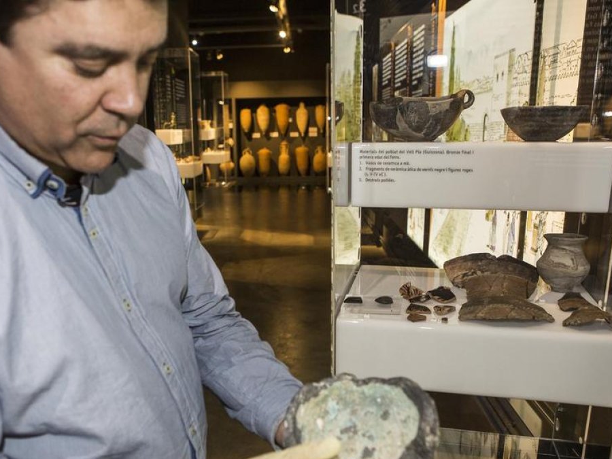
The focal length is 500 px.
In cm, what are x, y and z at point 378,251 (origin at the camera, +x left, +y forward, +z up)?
(-26, 184, -8)

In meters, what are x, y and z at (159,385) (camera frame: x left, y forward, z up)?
(0.24, 0.82, -0.26)

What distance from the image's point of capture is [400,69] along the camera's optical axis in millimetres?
1610

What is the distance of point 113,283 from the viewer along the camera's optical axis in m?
0.80

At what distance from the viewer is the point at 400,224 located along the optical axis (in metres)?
1.77

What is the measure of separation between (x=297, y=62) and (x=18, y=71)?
10.3 meters

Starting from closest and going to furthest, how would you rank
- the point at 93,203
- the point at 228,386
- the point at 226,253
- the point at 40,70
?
the point at 40,70, the point at 93,203, the point at 228,386, the point at 226,253

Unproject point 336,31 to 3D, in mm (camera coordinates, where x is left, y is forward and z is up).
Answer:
(-81, 1343, 526)

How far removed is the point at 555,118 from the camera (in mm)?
1361

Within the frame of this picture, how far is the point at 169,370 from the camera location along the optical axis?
841mm

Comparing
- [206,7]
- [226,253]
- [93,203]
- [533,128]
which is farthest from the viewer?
[206,7]

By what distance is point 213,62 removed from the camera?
34.3ft

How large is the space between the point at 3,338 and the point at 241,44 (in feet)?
32.2

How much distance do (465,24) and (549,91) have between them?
1.07 feet

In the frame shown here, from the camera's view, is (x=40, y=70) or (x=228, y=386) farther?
(x=228, y=386)

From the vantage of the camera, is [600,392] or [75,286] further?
[600,392]

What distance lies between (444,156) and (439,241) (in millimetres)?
568

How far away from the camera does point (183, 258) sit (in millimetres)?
975

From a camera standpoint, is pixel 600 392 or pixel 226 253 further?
pixel 226 253

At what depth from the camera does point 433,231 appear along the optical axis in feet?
6.05

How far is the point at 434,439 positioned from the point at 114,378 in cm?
48

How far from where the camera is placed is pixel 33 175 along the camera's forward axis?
0.72 meters

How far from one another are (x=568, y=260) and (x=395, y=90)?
2.37ft
